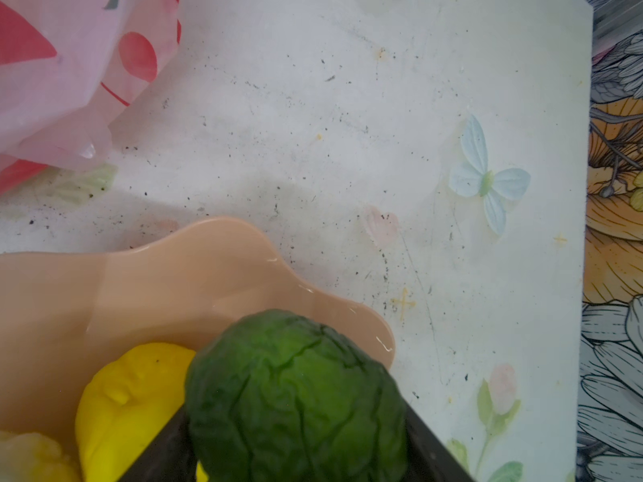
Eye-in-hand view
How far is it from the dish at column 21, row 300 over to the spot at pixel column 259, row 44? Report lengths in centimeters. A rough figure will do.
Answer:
It's about 21 cm.
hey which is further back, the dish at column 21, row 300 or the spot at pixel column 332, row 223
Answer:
That would be the spot at pixel column 332, row 223.
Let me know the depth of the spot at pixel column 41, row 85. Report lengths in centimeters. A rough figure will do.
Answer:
Depth: 10 cm.
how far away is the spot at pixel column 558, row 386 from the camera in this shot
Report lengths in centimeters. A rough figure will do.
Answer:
It's about 32 cm away.
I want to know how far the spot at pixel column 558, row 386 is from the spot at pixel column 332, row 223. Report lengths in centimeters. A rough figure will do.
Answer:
Roughly 31 cm in a straight line.
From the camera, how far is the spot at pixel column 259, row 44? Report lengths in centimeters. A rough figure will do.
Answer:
That's 21 cm.
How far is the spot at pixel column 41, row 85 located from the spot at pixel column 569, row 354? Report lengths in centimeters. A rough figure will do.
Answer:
Best guess: 49 cm.
